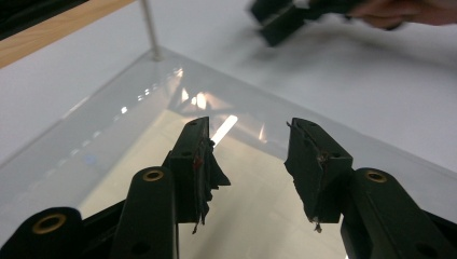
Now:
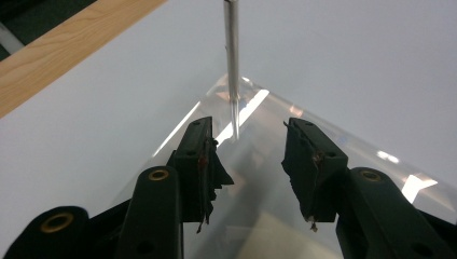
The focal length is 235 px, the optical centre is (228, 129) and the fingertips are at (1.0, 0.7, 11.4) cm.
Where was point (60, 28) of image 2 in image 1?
[38, 27]
